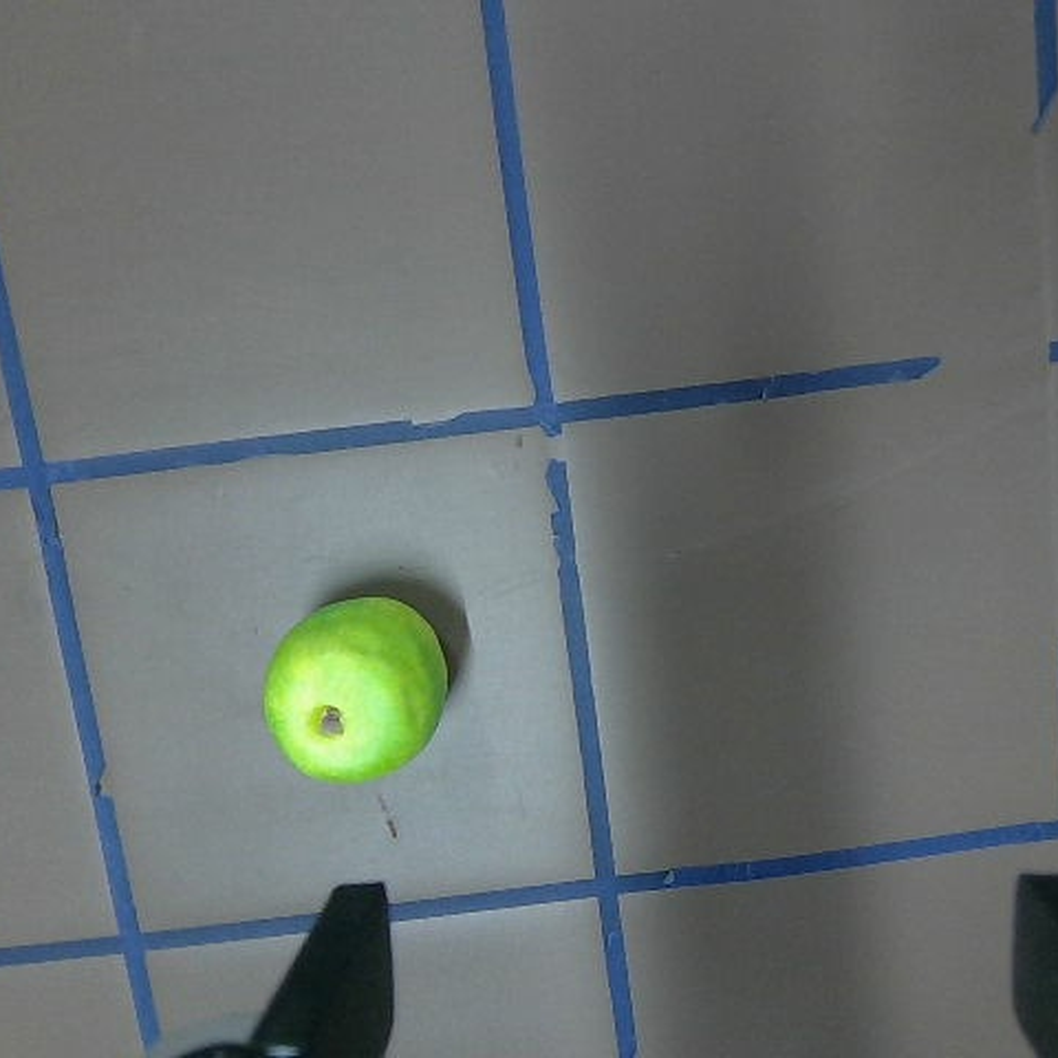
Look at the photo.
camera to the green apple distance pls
It's roughly 16.9 inches from the lens.
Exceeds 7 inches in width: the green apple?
No.
